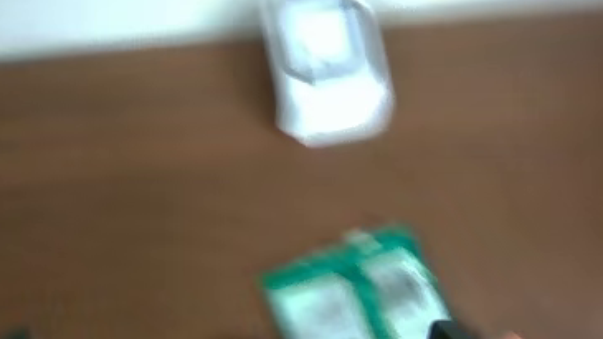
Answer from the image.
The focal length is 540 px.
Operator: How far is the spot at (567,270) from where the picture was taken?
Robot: It's roughly 20.5 inches from the lens.
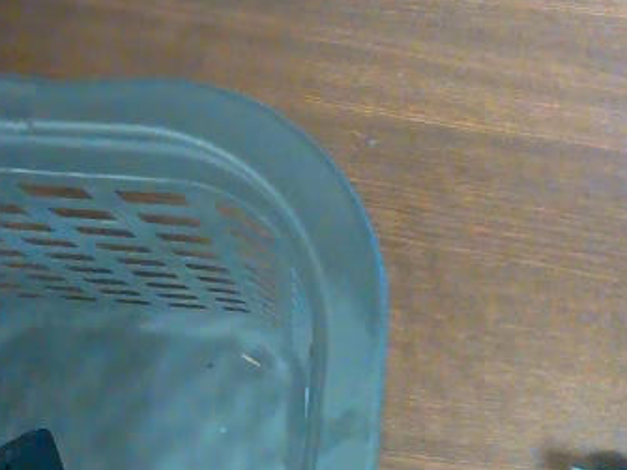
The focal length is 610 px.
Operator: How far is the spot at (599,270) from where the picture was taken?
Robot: It's roughly 17.2 inches from the lens.
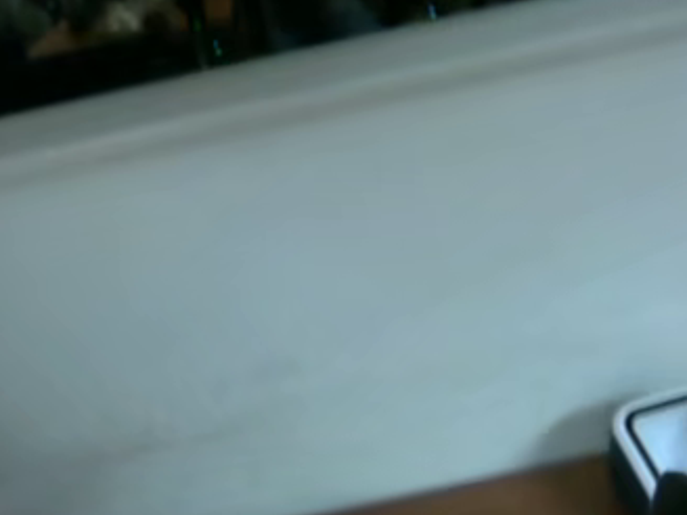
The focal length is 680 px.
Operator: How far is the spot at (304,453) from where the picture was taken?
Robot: It's roughly 22.4 inches from the lens.
